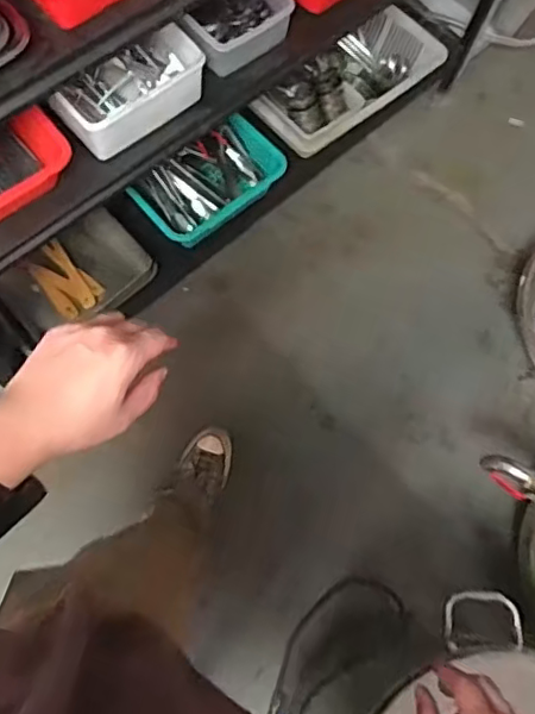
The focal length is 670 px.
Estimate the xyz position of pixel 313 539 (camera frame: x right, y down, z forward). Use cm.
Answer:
(9.5, 36.7, 156.5)

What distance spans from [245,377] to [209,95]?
754 millimetres

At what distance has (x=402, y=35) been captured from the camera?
1.594m

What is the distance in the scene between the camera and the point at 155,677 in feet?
1.877

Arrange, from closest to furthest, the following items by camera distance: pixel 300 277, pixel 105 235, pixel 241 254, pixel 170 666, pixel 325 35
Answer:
pixel 170 666, pixel 325 35, pixel 105 235, pixel 300 277, pixel 241 254

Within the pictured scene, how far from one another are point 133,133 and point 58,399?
2.036 ft

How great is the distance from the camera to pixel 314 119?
154.5cm

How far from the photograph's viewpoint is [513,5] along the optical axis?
1.733 metres

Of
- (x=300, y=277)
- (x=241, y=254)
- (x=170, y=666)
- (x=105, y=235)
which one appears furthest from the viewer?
(x=241, y=254)

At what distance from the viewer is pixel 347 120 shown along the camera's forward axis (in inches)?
60.61

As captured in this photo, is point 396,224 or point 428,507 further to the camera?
point 396,224

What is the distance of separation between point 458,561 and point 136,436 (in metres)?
0.724

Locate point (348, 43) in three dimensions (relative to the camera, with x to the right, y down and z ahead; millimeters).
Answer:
(217, -831, 1631)

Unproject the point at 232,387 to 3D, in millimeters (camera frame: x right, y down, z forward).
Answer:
(-85, 52, 1629)

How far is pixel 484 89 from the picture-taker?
191.1 centimetres

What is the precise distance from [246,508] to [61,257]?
0.698m

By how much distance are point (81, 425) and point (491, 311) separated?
1.375 metres

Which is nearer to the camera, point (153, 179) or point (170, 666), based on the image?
point (170, 666)

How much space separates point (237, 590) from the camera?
1562 millimetres

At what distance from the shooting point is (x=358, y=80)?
1.597 meters

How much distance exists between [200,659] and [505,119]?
1648 millimetres

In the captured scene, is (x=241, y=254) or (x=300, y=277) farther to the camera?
(x=241, y=254)

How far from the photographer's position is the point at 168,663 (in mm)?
620
